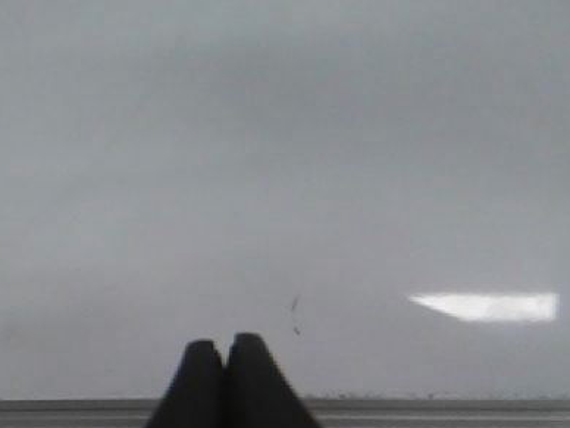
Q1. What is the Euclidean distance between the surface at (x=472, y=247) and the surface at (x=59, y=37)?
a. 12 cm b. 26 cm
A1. a.

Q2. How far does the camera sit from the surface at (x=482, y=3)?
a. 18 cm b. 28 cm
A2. a.

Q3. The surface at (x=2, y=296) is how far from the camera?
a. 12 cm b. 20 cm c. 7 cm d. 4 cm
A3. b.

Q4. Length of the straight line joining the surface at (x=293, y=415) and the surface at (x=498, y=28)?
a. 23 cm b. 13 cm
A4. b.

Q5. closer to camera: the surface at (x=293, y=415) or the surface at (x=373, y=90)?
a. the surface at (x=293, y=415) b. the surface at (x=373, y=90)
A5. a.

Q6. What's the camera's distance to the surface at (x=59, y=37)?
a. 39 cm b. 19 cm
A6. b.

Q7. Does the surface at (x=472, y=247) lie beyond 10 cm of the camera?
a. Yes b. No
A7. a.

